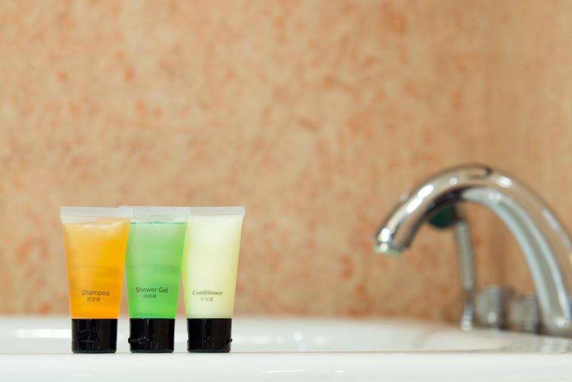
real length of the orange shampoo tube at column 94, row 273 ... 9.2 cm
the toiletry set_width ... 10.9 cm
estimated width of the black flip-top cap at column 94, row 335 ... 2.9 cm
